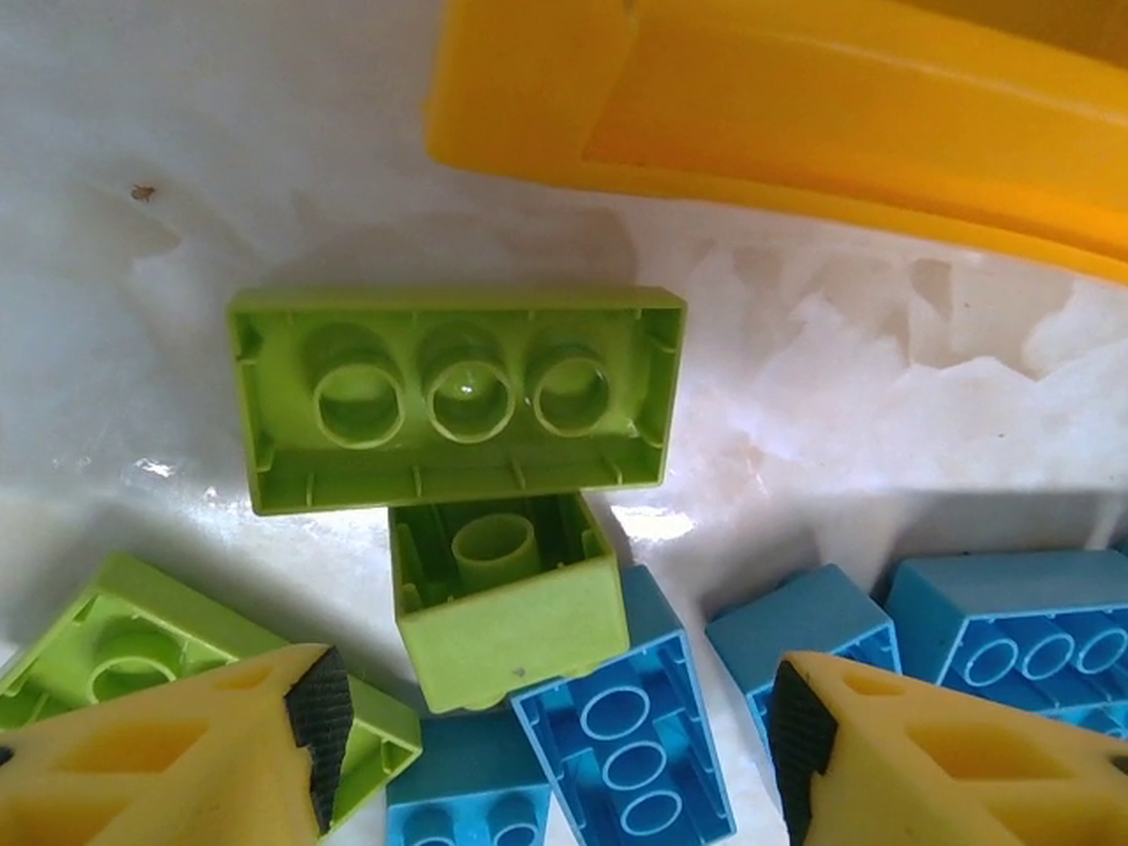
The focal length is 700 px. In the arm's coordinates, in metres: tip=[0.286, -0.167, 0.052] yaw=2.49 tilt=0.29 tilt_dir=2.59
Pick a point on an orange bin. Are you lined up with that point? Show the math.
Orange bin: pixel (794, 106)
Spot straight below the gripper: (542, 643)
Gap right in the picture ≈ 0.023 m
Gap up in the picture ≈ 0.070 m
Picture right, in the arm's axes = (cos(yaw), sin(yaw)) = (cos(2.49), sin(2.49)) = (-0.795, 0.606)
Picture up, in the arm's axes = (-sin(yaw), cos(yaw)) = (-0.606, -0.795)
Move = gap right × picture right + gap up × picture up = 0.023 × (-0.795, 0.606) + 0.070 × (-0.606, -0.795) = (-0.061, -0.042) m
New position = tip + move = (0.286, -0.167) + (-0.061, -0.042) = (0.225, -0.209) m
Length of the move = √((-0.061)² + (-0.042)²) = 0.074 m
Lined up (within 0.02 m)? 0.074 ≥ 0.02, so no
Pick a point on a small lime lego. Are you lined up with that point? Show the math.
Small lime lego: pixel (508, 608)
Spot straight below the gripper: (542, 643)
Gap right in the picture ≈ -0.005 m
Gap up in the picture ≈ 0.007 m
Picture right, in the arm's axes = (cos(yaw), sin(yaw)) = (cos(2.49), sin(2.49)) = (-0.795, 0.606)
Picture up, in the arm's axes = (-sin(yaw), cos(yaw)) = (-0.606, -0.795)
Move = gap right × picture right + gap up × picture up = -0.005 × (-0.795, 0.606) + 0.007 × (-0.606, -0.795) = (0.000, -0.009) m
New position = tip + move = (0.286, -0.167) + (0.000, -0.009) = (0.286, -0.176) m
Length of the move = √(0.000² + (-0.009)²) = 0.009 m
Lined up (within 0.02 m)? 0.009 < 0.02, so yes
